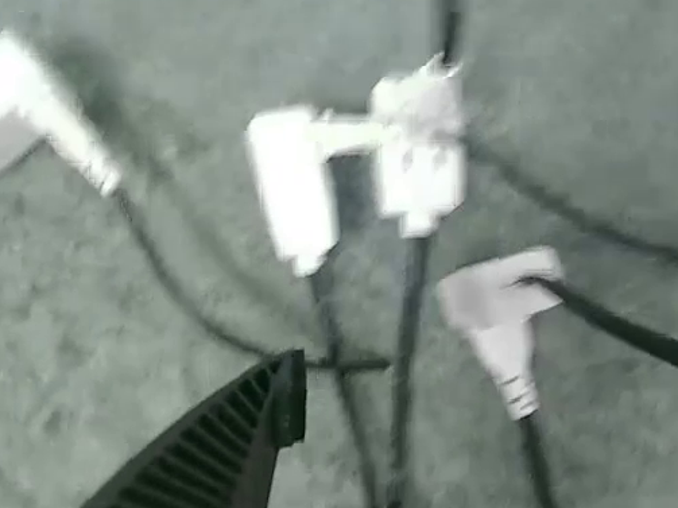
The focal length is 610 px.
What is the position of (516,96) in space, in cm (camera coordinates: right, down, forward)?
(6.8, -6.0, 23.3)

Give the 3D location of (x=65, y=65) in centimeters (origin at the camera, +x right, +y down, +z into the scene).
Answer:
(-9.6, -6.6, 22.0)

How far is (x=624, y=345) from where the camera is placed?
23.4 centimetres

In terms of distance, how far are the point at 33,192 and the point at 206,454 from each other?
0.160 m

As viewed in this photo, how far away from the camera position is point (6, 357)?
0.723ft

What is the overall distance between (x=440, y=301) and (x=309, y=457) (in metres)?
0.077

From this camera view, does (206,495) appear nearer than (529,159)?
Yes

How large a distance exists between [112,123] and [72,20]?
0.038 metres

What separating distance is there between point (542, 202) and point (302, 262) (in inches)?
3.81

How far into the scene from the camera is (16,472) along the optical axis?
222 mm

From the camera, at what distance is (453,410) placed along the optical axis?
0.230 meters

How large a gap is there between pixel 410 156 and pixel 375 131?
0.58 inches

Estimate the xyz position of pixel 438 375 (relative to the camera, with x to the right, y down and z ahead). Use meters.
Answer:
(0.038, 0.046, 0.230)

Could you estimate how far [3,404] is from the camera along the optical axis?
0.221 m

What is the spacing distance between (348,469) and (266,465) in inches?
5.13

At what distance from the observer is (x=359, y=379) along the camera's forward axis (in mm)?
228

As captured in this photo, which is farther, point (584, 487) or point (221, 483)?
point (584, 487)

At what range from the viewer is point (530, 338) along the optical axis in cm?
23.2

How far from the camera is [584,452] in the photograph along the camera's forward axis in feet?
0.764

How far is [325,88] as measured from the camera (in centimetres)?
22.7

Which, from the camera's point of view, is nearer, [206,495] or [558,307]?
[206,495]
